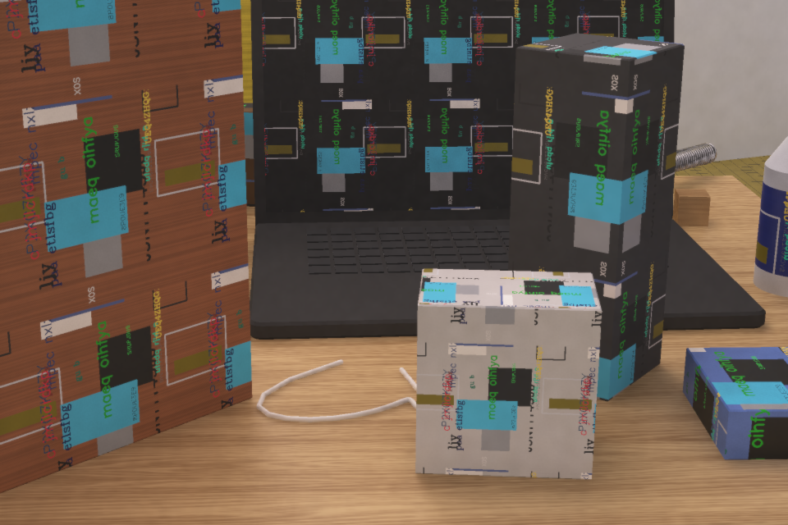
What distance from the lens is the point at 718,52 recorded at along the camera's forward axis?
4.965 m

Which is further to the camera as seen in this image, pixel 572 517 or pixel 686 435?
pixel 686 435

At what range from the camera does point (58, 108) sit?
61.7 centimetres

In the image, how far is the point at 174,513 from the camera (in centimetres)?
62.5

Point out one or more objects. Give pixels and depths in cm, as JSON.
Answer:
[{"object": "box", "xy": [599, 182], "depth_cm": 71.8}]

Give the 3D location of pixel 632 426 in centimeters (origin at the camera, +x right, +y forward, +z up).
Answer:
(13.2, 72.0, -9.1)

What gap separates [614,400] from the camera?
2.473 feet

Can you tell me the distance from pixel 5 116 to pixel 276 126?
45.7 cm

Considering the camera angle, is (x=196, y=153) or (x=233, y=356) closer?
(x=196, y=153)

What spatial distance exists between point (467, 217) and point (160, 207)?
0.431 metres

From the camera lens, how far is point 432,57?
3.444 ft

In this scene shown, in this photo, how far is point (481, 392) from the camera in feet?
2.127

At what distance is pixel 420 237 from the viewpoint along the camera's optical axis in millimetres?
1014

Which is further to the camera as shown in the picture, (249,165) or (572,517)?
(249,165)

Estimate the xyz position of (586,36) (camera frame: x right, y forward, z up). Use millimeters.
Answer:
(114, 768, 134)

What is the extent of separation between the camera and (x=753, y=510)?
63.1cm

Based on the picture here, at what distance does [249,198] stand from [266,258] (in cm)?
18.7

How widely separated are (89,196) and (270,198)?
0.412m
